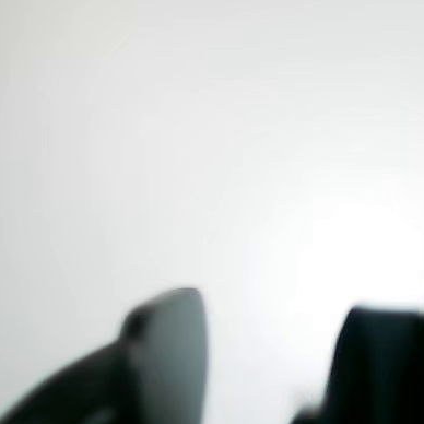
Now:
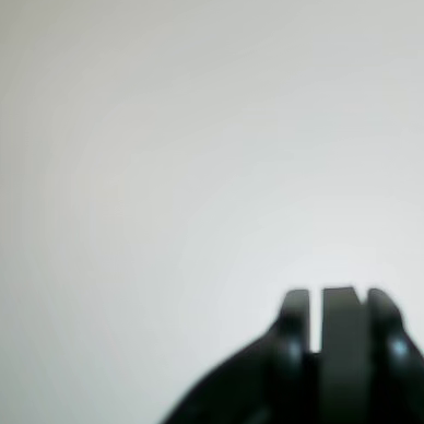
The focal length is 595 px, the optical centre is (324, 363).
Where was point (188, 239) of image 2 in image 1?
[215, 168]
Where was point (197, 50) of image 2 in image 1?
out of view
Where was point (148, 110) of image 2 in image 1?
out of view
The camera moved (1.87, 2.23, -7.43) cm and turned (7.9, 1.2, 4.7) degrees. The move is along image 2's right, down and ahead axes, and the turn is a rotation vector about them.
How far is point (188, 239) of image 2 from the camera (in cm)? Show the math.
Match in image 1: (215, 168)
Lens distortion: small
Corrected for the turn = (215, 168) rotated by (-7.9, -1.2, -4.7) degrees = (194, 264)
Parallax in y = 264 - 239 = 25 px
Pixels from centre = 264 - 363 = -99 px
Depth = (focal length · move down - pixels from centre · move ahead) / parallax = (595 · 2.23 - (-99) · (-7.43)) / 25 = (1326.85 - 735.57) / 25 = 591.28 / 25 = 23.7 cm
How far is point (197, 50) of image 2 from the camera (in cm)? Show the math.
Match in image 1: out of view, so can't triangulate
Depth ≈ 28.6 cm
